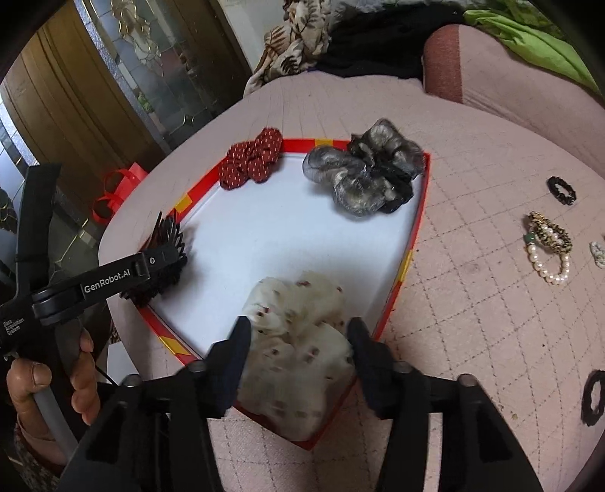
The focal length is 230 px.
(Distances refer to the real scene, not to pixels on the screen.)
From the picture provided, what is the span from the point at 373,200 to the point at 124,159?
3.099 feet

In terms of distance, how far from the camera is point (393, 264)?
166mm

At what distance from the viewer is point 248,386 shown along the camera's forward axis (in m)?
0.102

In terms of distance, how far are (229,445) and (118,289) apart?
0.133m

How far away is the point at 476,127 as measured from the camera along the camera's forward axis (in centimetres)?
25.1

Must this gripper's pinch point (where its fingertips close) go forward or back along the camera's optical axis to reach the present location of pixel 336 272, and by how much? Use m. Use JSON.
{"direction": "forward", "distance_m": 0.046}

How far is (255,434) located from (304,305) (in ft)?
0.337

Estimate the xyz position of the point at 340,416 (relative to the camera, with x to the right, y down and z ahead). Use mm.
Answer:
(27, 98, 121)

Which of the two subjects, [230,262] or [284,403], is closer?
[284,403]

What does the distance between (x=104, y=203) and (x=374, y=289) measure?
3.210 feet

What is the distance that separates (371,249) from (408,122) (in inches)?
10.46

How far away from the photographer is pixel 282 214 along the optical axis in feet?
0.742

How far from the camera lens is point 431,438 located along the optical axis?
0.095m

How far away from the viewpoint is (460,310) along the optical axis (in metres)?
0.136

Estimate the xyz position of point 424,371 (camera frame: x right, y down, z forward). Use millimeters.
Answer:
(82, 72, 123)

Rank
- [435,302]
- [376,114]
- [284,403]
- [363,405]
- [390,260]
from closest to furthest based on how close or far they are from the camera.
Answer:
1. [284,403]
2. [363,405]
3. [435,302]
4. [390,260]
5. [376,114]

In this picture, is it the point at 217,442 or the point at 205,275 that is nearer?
the point at 217,442

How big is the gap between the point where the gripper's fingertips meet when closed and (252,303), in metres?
0.030

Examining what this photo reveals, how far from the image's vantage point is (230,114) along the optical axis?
1.771ft

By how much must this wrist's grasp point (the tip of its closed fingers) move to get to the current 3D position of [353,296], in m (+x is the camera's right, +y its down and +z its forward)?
(0.038, -0.011, 0.032)

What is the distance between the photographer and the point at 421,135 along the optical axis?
0.264 metres

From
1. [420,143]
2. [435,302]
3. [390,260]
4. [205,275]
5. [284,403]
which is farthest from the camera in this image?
[420,143]

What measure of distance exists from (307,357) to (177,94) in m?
1.089

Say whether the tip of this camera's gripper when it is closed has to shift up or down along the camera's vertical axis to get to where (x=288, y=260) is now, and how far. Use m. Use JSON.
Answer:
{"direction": "up", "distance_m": 0.037}

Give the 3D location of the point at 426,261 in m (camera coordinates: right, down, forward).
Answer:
(0.102, 0.000, 0.166)

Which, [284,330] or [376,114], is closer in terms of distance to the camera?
[284,330]

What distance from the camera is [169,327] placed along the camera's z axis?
0.186 metres
